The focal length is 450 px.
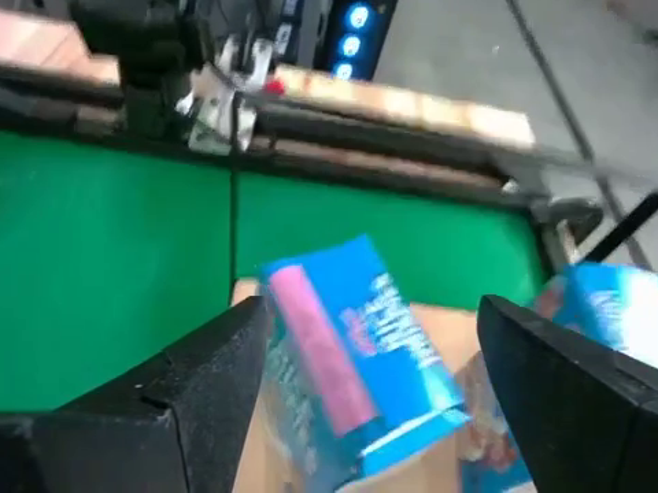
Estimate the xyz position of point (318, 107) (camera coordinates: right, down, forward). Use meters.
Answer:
(-0.011, -0.148, 0.475)

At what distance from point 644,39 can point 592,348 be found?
402.8cm

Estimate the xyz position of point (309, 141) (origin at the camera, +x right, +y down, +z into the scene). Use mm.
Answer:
(-19, -102, 433)

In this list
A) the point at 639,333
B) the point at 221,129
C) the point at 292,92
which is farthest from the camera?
the point at 292,92

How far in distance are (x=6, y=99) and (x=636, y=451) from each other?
0.462 meters

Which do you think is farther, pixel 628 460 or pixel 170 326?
pixel 170 326

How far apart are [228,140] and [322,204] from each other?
101mm

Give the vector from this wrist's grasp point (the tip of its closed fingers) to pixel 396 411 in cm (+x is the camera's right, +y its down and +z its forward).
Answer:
(0.5, 2.7, 1.1)

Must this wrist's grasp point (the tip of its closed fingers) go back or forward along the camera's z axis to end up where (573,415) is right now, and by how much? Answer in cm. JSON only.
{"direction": "back", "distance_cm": 3.9}

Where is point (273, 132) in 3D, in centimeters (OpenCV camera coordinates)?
(-5.2, -10.7, 42.0)

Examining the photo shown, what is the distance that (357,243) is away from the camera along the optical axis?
0.155 metres

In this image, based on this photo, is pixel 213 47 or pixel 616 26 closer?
pixel 213 47

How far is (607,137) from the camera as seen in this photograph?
2.163 metres

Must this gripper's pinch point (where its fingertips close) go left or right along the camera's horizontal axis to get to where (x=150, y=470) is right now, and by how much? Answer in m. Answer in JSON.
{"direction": "left", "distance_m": 0.035}

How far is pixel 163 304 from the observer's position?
0.314m

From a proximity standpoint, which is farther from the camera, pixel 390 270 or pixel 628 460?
pixel 390 270

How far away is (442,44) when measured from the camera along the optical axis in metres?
2.427

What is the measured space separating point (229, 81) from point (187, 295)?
0.213 m

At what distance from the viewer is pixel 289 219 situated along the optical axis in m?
0.382

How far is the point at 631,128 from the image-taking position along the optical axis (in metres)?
2.263

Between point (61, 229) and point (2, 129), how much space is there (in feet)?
0.410

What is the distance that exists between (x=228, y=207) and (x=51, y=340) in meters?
0.159

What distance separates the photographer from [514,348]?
0.287 ft

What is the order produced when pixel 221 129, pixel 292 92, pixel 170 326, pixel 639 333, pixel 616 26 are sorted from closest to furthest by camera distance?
pixel 639 333 < pixel 170 326 < pixel 221 129 < pixel 292 92 < pixel 616 26

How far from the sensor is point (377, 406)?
4.75 inches

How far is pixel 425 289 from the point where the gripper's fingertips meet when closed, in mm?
260

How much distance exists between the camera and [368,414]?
11.9cm
